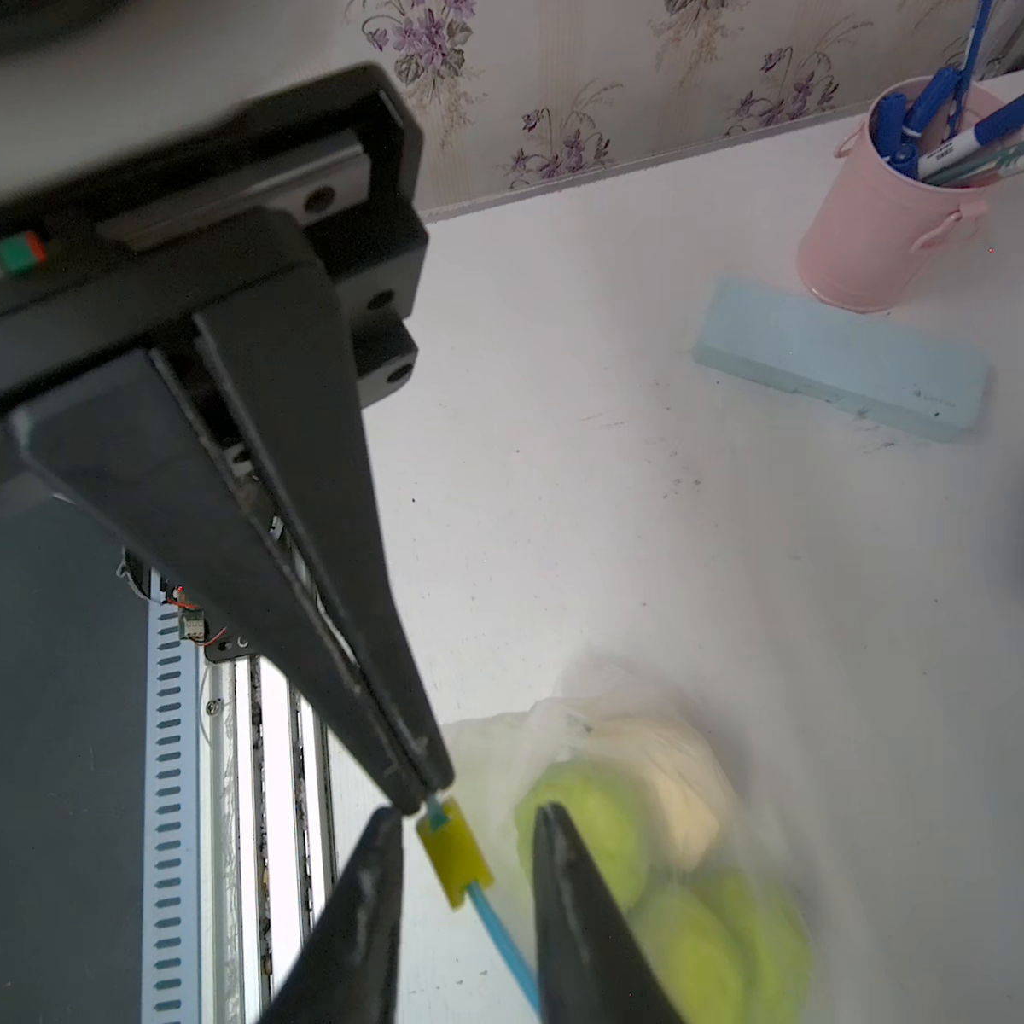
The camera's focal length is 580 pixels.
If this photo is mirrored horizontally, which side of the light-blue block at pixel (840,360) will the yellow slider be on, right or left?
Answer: right
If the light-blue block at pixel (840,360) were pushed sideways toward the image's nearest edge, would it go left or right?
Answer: right
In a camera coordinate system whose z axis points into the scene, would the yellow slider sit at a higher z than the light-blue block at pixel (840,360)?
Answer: no
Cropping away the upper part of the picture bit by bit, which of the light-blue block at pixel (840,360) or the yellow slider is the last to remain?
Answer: the yellow slider
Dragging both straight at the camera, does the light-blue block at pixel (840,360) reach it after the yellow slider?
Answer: yes
